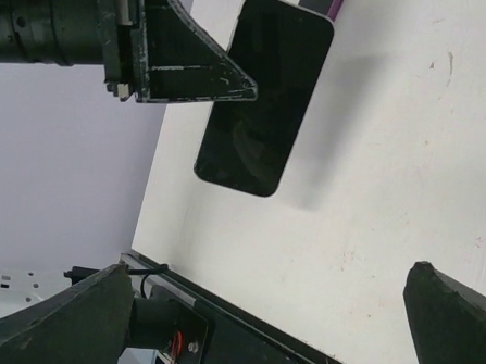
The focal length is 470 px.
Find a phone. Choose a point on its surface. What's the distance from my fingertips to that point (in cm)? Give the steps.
Where the fingertips would meet: pixel (269, 271), depth ≈ 14.9 cm
Phone: pixel (284, 34), depth ≈ 33.4 cm
Forward = object depth - fingertip depth = 33.4 - 14.9 = 18.5 cm
Right of the fingertips ≈ 0.9 cm
Down from the fingertips ≈ -14.7 cm
Straight-line distance = √(forward² + right² + down²) = √(18.5² + 0.9² + (-14.7)²) = 23.6 cm
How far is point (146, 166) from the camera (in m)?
0.884
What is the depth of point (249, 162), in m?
0.370
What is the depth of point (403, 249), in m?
0.331
